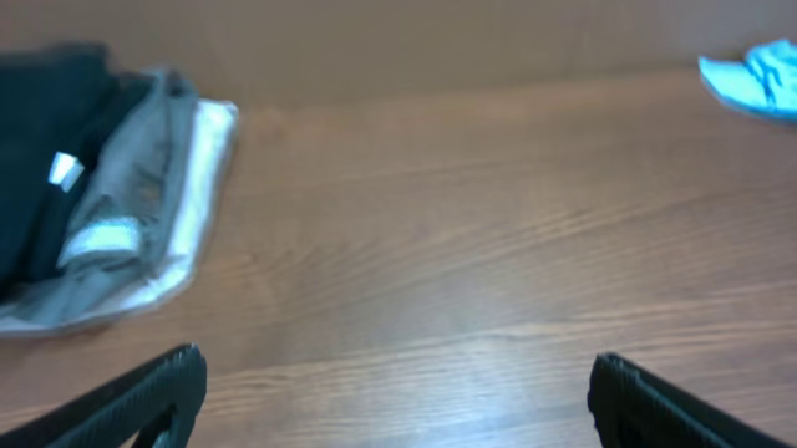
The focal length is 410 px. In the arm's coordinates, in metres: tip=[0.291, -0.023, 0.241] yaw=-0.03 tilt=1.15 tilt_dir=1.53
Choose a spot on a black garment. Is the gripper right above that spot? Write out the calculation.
Black garment: pixel (67, 101)
Going straight down, the gripper lands: below the image
Offset right in the image ≈ -0.281 m
Offset up in the image ≈ 0.264 m
Image right, in the arm's axes = (cos(yaw), sin(yaw)) = (cos(-0.03), sin(-0.03)) = (1.000, -0.030)
Image up, in the arm's axes = (-sin(yaw), cos(yaw)) = (0.030, 1.000)
Move = offset right · image right + offset up · image up = -0.281 · (1.000, -0.030) + 0.264 · (0.030, 1.000) = (-0.273, 0.272) m
Goal = tip + move = (0.291, -0.023) + (-0.273, 0.272) = (0.018, 0.249) m
Distance to move = √((-0.273)² + 0.272²) = 0.385 m
Lined up (within 0.02 m)? 0.385 ≥ 0.02, so no
